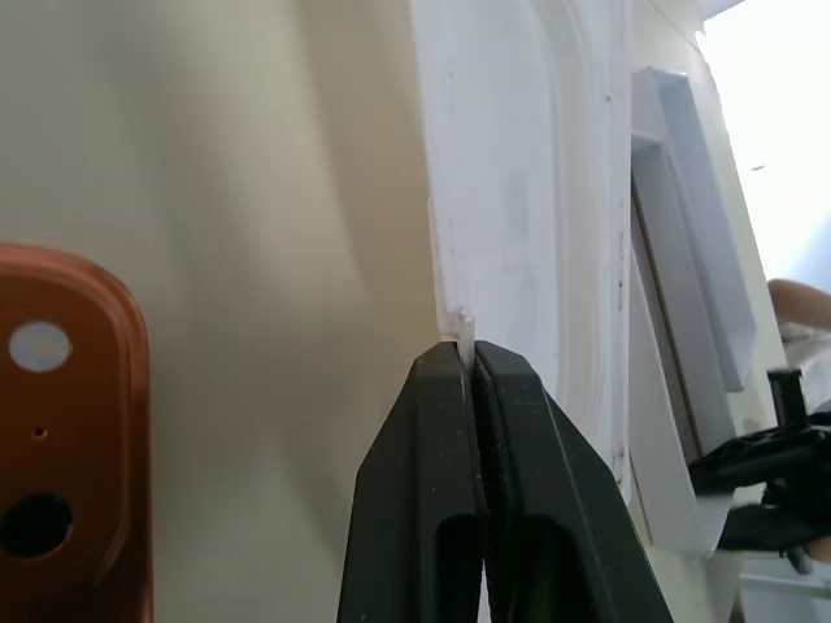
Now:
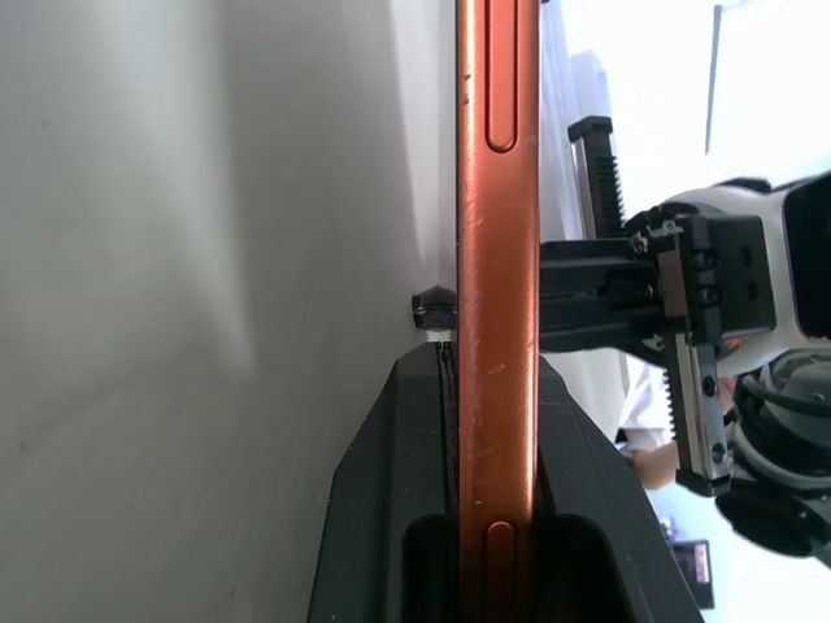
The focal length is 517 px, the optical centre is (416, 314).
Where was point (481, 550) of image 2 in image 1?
moved
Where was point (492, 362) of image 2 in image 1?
moved
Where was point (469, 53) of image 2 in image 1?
moved
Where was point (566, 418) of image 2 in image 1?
on the gripper
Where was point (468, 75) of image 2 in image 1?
moved
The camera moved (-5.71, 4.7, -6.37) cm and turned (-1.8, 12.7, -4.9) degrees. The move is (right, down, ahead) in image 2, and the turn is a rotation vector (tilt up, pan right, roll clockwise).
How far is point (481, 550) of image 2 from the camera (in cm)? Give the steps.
Match in image 1: it moved, so can't triangulate
Estimated depth ≈ 5.9 cm
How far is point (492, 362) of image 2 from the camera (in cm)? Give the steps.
Match in image 1: it moved, so can't triangulate
Estimated depth ≈ 5.8 cm
